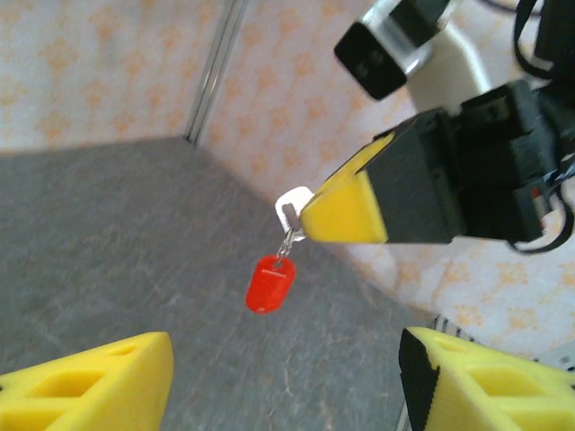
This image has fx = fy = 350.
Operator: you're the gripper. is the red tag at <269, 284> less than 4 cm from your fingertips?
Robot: no
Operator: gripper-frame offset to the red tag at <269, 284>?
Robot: left by 0.9 cm, down by 3.5 cm, forward by 7.4 cm
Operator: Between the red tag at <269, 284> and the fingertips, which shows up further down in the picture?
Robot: the fingertips
